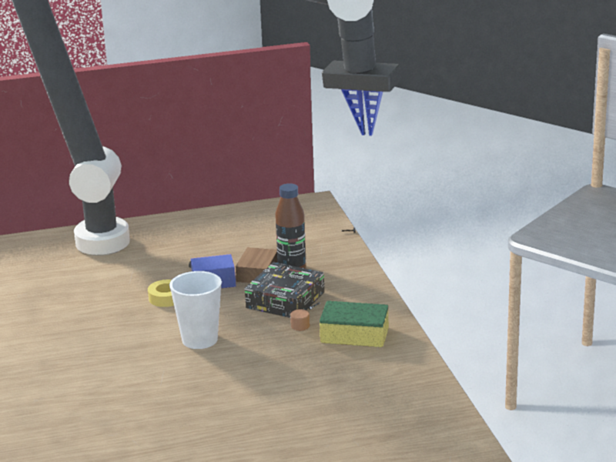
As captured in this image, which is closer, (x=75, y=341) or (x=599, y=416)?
(x=75, y=341)

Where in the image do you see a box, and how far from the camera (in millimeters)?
(284, 289), 2200 millimeters

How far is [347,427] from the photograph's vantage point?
191.8 centimetres

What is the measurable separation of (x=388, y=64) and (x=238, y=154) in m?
0.56

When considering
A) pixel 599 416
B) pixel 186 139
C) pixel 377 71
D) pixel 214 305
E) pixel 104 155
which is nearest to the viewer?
pixel 214 305

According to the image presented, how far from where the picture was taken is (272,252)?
2338 millimetres

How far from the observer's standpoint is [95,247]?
2.40 m

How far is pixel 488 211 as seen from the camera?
4.50 m

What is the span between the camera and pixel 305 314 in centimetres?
215.8

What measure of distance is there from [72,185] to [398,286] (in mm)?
1837

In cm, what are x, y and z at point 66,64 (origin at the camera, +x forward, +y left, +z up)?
(229.8, 39.4, 27.2)

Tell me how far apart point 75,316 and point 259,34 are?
3806mm

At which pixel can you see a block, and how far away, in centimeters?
[217,267], 227.7 centimeters

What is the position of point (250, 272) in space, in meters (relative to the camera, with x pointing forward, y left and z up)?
(2.295, 0.093, -0.067)

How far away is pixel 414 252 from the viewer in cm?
425.4

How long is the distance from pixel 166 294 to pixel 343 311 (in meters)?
0.30

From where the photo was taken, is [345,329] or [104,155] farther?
[104,155]

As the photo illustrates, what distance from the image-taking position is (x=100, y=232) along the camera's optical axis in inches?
94.90

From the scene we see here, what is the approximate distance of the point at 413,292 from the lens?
4.02 metres
